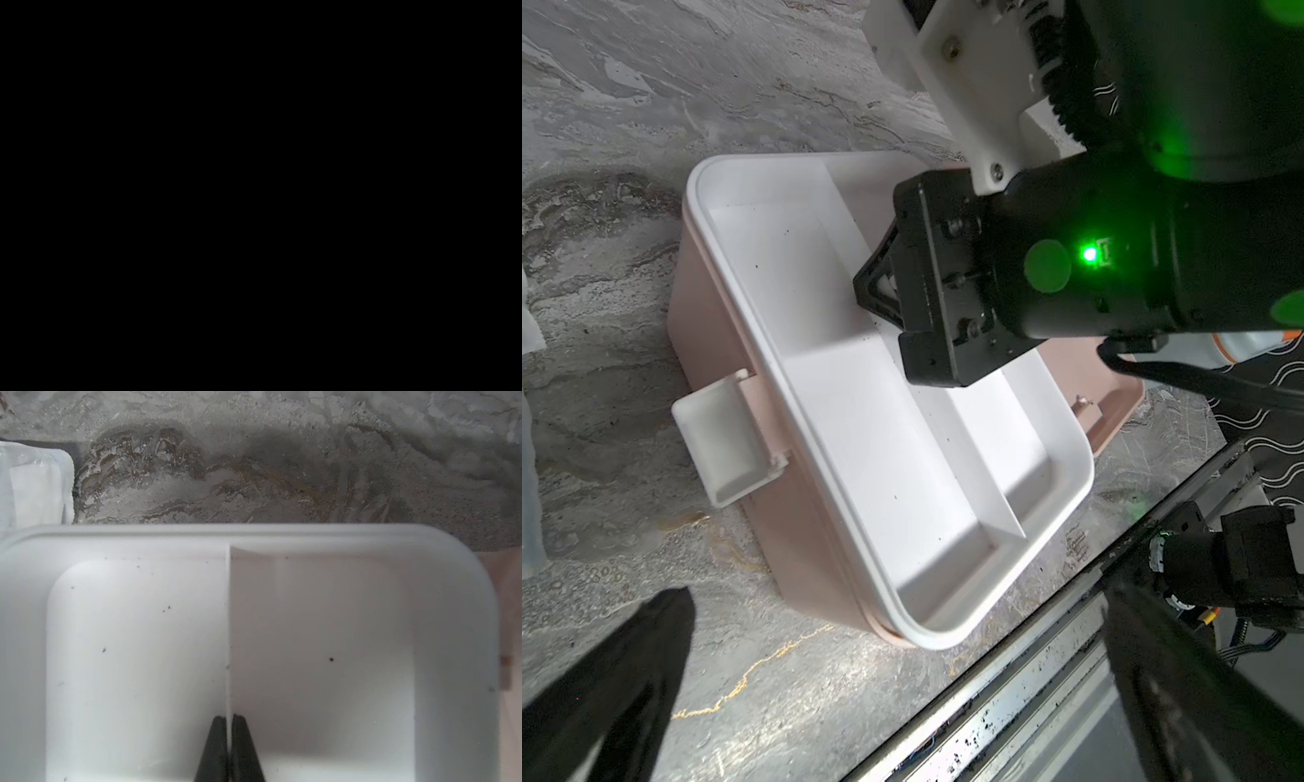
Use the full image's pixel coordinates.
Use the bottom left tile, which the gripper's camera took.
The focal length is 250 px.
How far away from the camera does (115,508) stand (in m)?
0.199

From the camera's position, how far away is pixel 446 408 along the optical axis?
0.219 metres

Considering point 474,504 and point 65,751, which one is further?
point 474,504

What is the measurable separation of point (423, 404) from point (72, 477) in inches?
11.50

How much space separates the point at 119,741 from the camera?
9.8cm

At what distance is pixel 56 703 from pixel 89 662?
0.022m

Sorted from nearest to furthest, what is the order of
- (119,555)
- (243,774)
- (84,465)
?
1. (243,774)
2. (119,555)
3. (84,465)

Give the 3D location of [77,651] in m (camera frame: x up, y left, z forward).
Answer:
(-0.025, 0.075, 0.095)

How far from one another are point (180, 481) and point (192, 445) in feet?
0.096

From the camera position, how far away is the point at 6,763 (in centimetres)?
8.4

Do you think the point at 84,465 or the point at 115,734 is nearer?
the point at 115,734

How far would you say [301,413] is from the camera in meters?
0.210

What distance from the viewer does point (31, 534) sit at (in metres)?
0.082

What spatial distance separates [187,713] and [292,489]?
175mm

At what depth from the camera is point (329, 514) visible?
0.213 m

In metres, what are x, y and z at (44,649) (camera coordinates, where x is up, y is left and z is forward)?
(-0.024, 0.089, 0.094)

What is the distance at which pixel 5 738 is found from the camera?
8.4 cm
